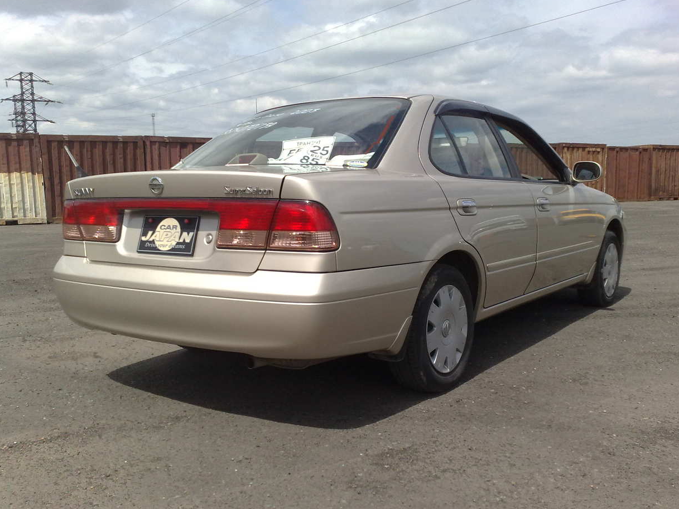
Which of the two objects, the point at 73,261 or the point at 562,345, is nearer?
the point at 73,261

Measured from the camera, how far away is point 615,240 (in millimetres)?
5741

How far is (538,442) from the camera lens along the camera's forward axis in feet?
9.24

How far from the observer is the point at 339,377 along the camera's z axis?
375 cm

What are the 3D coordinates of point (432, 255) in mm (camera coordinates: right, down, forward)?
(449, 5, 3187)

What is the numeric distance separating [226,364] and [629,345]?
2.66 m

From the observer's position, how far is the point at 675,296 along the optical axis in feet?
19.7

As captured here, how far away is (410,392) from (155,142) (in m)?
15.1

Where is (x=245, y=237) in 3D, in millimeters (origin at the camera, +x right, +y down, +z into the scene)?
(-398, -73, 2790)

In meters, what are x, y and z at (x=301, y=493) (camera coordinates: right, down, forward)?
(-0.14, 0.87, 2.39)

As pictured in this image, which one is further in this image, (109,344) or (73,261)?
(109,344)

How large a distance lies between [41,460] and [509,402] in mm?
2171

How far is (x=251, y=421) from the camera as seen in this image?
10.1 ft

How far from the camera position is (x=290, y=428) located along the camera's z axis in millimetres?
2995

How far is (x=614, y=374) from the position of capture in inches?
149

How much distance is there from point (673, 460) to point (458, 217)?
149 cm

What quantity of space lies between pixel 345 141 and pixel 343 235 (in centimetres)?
82

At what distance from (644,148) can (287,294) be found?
2663cm

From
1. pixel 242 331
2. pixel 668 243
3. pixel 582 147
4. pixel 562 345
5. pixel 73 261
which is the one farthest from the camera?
pixel 582 147

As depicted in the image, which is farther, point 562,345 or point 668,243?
point 668,243

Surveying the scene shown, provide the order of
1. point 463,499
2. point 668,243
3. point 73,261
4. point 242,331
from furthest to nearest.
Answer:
point 668,243, point 73,261, point 242,331, point 463,499

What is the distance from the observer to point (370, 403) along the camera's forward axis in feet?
10.9

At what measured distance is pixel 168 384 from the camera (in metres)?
3.63
